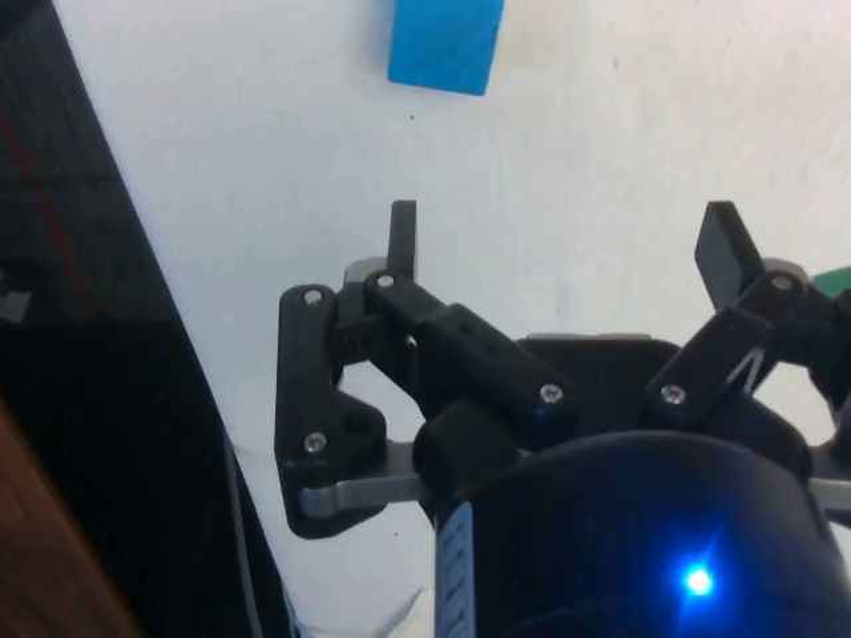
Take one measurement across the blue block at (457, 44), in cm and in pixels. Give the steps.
Physical span ≈ 4.7 cm
Opposite edges: (393, 37), (493, 48)
Span in pixels = sqrt((493 - 393)^2 + (48 - 37)^2) = 101 px
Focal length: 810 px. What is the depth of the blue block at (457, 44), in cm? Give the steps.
Depth = focal length * physical span / span in pixels = 810 * 4.7 / 101 = 37.7 cm
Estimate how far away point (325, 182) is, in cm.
48.6
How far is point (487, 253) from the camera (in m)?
0.515
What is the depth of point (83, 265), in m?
1.475
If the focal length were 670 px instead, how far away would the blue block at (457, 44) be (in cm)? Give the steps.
Depth = focal length * physical span / span in pixels = 670 * 4.7 / 101 = 31.2 cm
